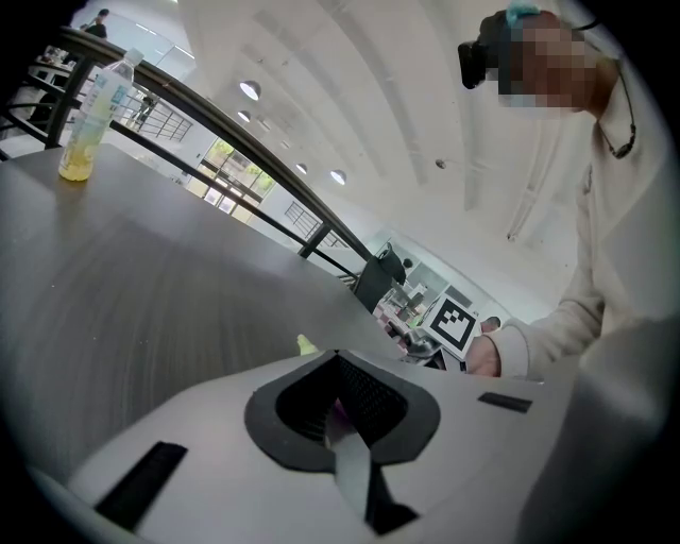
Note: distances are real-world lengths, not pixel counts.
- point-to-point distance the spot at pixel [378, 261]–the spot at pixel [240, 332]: 106.0 centimetres.
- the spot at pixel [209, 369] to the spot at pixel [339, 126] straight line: 582.1 centimetres.
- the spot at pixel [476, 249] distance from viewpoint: 279.2 centimetres.
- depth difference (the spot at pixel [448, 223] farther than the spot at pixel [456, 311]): 313.4 centimetres.
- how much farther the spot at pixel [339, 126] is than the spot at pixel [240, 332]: 372.6 centimetres.
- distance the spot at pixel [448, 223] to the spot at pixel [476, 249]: 90.2 centimetres.
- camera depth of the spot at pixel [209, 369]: 11.4 centimetres.
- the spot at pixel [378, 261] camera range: 114.3 centimetres.
